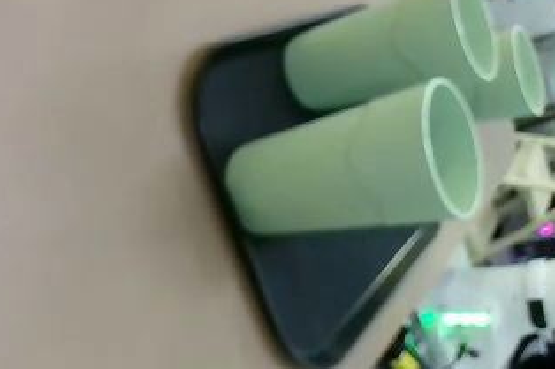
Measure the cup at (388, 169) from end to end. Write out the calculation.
Actual size: about 17.0 cm
Edge pixels: (240, 221), (475, 139)
Size in the image = sqrt((475 - 240)^2 + (221 - 139)^2) = 249 px
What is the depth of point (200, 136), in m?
0.423
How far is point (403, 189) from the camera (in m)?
0.369
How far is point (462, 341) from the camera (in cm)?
99.6
